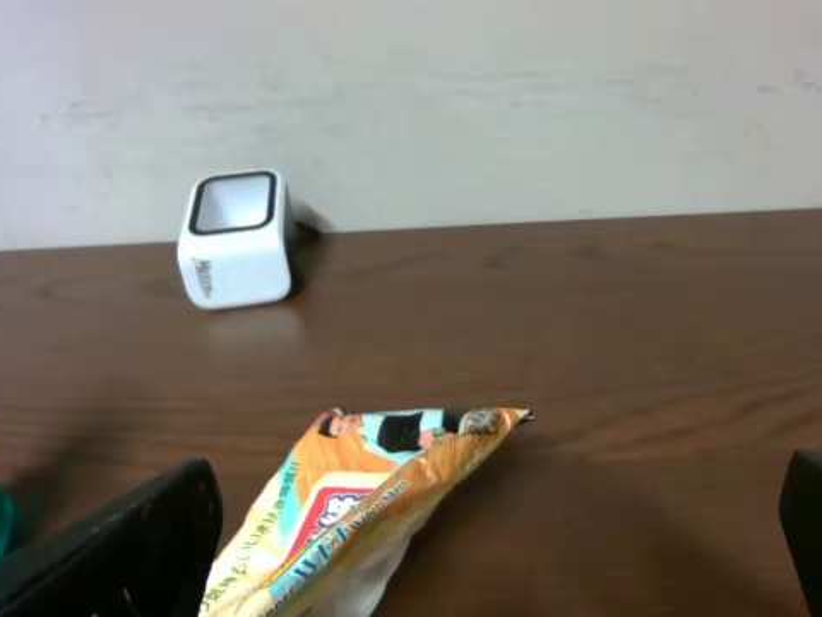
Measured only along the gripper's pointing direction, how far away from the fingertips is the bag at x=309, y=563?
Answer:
6.7 centimetres
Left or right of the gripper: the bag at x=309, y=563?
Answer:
left
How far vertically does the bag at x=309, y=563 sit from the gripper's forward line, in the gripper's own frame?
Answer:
down: 9.2 centimetres
